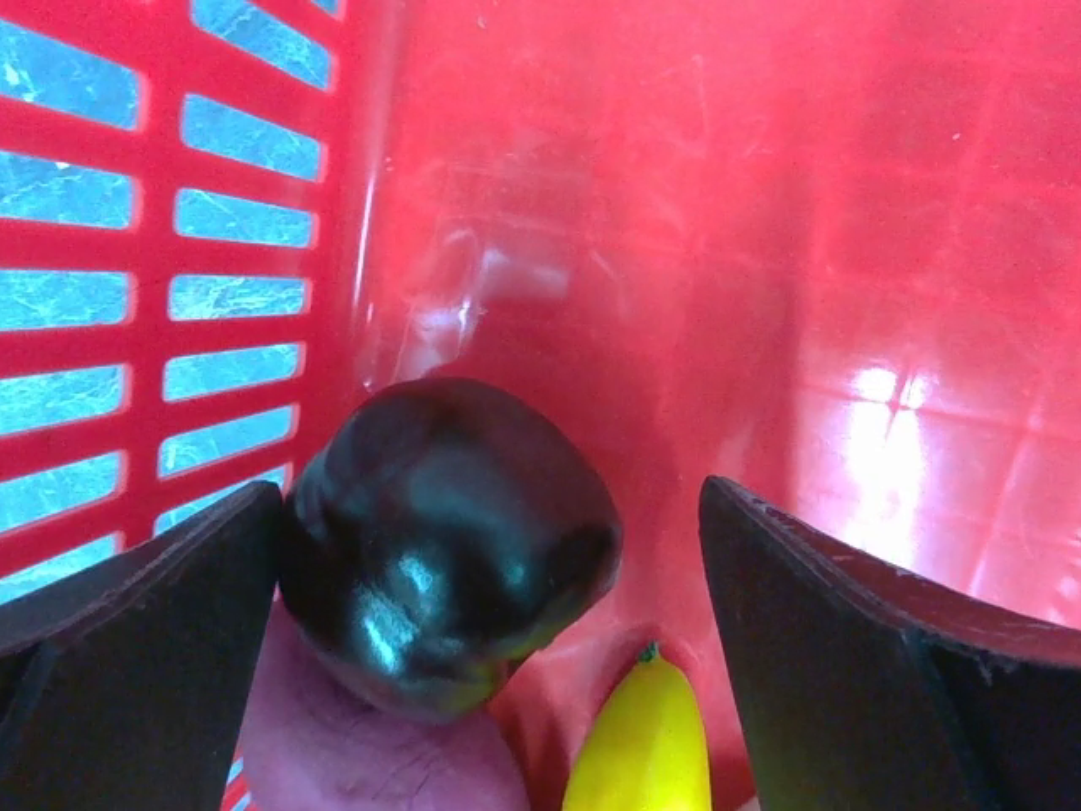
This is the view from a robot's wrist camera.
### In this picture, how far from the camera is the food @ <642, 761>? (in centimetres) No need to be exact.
~15 centimetres.

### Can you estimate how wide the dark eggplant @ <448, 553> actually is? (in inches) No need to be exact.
~2 inches.

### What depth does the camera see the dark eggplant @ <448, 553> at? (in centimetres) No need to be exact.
~12 centimetres.

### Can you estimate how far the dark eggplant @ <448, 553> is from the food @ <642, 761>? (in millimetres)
~69 millimetres.

